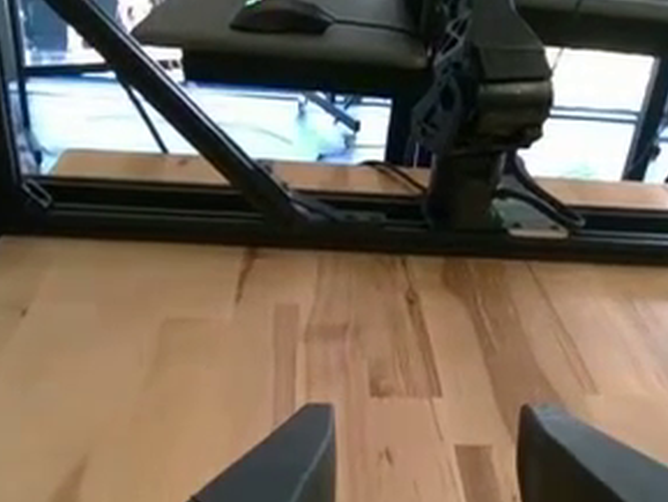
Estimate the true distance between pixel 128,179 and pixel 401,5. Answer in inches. 25.4 inches
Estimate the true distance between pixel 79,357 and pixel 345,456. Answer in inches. 6.9 inches
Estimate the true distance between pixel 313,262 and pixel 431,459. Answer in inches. 8.8 inches
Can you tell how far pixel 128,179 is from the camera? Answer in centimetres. 64.7 centimetres
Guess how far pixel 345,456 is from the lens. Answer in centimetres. 39.2 centimetres
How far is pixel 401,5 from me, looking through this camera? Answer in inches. 45.1 inches
